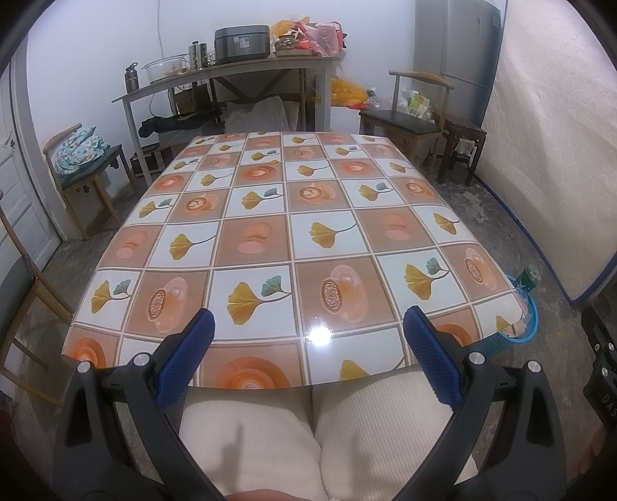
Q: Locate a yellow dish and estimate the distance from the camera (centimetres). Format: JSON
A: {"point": null, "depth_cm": null}
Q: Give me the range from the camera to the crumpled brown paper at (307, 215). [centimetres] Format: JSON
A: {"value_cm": null}
